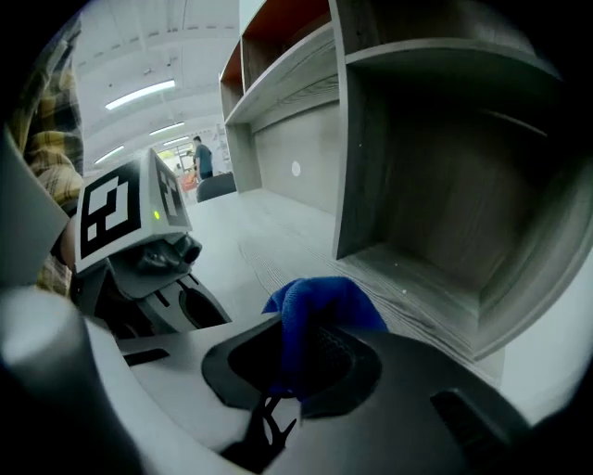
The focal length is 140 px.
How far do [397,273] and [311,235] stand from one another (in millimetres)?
179

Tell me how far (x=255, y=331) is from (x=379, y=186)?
0.259 m

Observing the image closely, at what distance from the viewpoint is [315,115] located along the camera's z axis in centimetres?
28.5

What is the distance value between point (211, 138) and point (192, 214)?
463.1cm

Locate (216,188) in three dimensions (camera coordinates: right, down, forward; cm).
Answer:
(-61.6, -37.5, 95.4)

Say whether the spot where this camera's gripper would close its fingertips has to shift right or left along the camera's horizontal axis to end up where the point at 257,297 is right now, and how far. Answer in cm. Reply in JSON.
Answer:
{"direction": "left", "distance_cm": 4.8}

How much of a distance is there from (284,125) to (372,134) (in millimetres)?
361

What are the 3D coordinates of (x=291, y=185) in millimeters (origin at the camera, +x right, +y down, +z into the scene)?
(-20, -197, 503)

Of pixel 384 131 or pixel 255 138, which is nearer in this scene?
pixel 384 131

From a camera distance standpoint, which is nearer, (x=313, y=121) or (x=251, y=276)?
(x=251, y=276)

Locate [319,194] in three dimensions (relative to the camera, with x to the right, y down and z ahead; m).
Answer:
(0.066, -0.129, 0.401)

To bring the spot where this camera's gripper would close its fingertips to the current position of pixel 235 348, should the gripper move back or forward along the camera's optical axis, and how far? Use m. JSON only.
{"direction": "back", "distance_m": 0.055}

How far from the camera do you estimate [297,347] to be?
83mm

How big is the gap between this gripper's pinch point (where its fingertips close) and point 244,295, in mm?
107

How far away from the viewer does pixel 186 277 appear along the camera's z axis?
0.368 ft

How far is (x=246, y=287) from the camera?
0.196 meters

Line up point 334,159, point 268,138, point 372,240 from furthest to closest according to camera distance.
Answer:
point 268,138 > point 334,159 > point 372,240

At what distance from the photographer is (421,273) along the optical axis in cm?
18.3

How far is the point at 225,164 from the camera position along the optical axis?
12.796ft

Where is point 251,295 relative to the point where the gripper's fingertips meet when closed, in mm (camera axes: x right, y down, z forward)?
(-57, 28, 77)

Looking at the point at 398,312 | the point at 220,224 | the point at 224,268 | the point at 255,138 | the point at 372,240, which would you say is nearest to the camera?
the point at 398,312

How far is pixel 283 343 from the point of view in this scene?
0.084 m

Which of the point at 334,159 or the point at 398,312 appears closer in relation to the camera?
the point at 398,312

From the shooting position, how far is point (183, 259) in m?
0.103

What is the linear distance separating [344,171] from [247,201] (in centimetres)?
46.8

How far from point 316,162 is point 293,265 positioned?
0.294 meters

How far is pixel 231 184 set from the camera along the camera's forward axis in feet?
3.352
